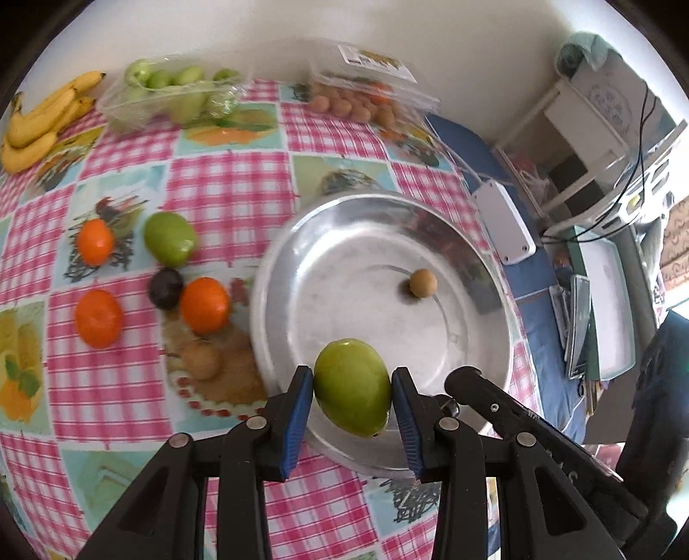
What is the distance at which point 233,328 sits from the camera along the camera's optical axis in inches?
6.97

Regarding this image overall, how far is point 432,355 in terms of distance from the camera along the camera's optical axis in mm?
229

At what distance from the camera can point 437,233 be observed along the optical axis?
0.251 m

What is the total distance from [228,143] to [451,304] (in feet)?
0.944

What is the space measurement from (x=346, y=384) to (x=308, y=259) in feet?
0.416

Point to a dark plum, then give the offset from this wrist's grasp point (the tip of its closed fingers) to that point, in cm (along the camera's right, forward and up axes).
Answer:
[166, 287], offset (-12.2, 1.7, 4.5)

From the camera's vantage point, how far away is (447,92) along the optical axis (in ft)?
1.228

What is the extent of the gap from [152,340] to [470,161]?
0.519m

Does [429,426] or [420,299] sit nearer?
[429,426]

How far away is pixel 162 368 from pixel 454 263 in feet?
0.912

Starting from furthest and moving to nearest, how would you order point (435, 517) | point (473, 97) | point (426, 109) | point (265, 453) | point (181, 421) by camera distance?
point (473, 97) → point (426, 109) → point (435, 517) → point (181, 421) → point (265, 453)

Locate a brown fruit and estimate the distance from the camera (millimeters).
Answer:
(202, 359), 142 millimeters

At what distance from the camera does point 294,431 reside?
8.0cm

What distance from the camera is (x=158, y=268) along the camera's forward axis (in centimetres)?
16.7

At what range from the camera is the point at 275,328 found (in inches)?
6.73

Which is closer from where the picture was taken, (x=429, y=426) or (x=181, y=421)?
(x=429, y=426)

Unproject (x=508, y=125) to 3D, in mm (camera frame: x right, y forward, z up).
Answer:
(394, 454, 438)

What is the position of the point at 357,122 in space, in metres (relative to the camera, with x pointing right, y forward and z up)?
(0.012, 0.315, 0.258)

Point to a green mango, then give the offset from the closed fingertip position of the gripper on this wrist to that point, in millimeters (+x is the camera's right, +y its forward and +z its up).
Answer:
(352,386), offset (2, -25, 1)

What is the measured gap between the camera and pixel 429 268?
0.257 meters
